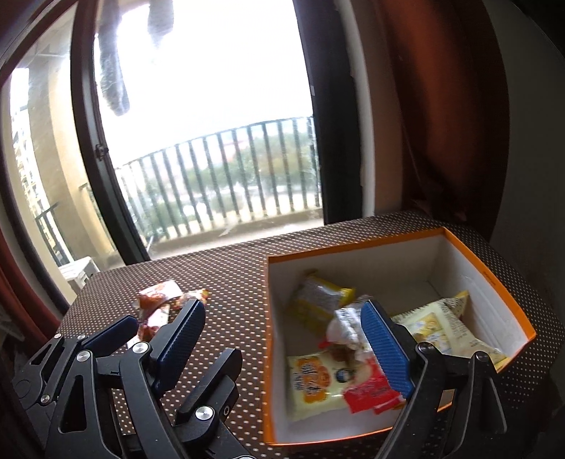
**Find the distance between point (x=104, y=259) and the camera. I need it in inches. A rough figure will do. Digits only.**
77

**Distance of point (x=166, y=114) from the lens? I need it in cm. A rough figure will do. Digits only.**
55

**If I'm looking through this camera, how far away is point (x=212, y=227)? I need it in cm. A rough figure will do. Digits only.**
77

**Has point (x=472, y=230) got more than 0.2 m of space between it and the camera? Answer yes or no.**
Yes

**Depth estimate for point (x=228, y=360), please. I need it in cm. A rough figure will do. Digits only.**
10

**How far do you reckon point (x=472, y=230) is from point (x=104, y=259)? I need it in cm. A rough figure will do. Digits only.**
299

